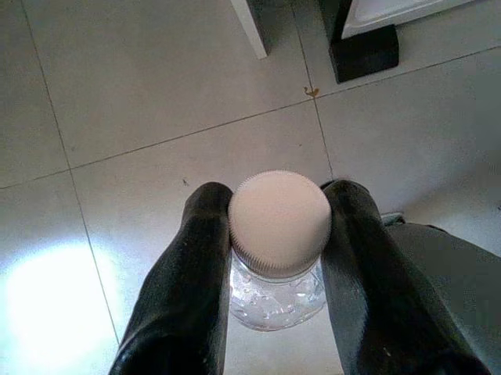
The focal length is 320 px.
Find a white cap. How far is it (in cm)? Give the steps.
Location: (279, 210)
Edge pixels: (279, 170), (279, 277)
Apparent size = 277 - 170 = 107 px
True size ≈ 3.0 cm
Depth = focal length × true size / apparent size = 320 × 3.0 / 107 = 9.0 cm
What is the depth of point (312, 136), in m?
0.638
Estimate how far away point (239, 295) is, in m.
0.105
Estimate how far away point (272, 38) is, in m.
0.627
